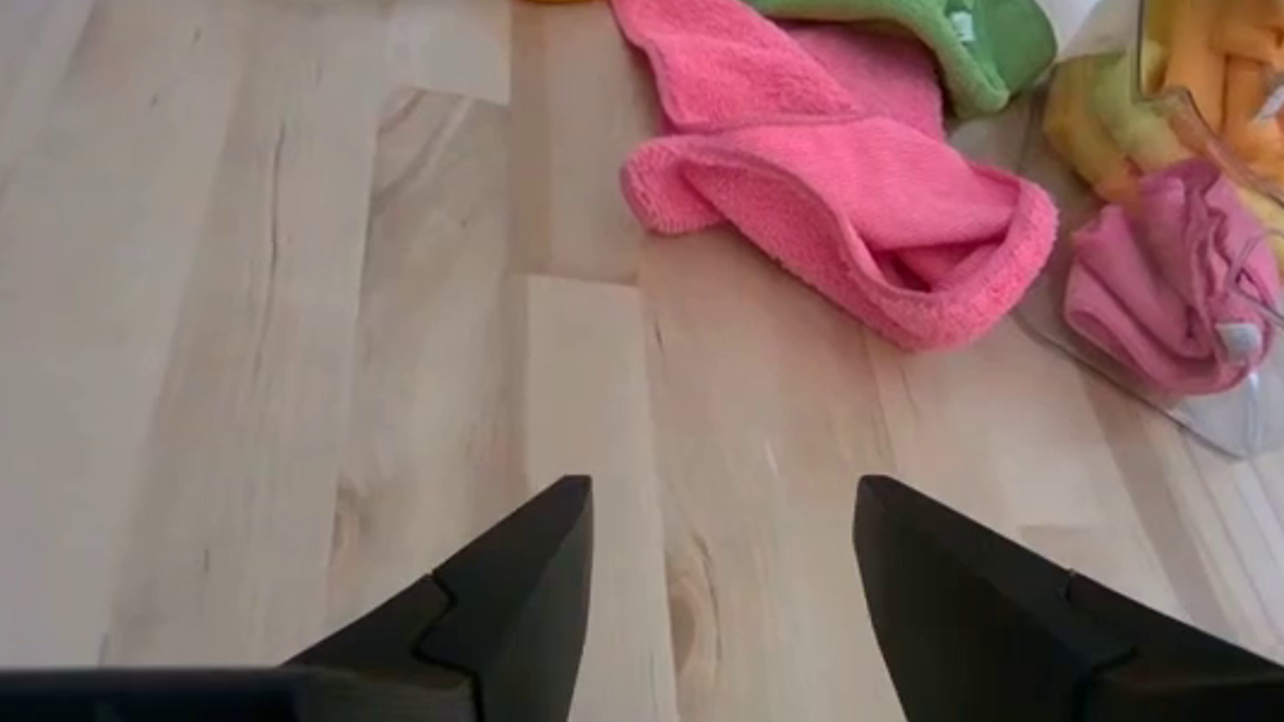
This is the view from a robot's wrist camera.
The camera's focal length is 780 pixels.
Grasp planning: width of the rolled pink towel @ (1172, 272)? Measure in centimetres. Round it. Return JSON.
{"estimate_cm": 8}
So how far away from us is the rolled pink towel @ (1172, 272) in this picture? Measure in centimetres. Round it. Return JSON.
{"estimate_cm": 33}
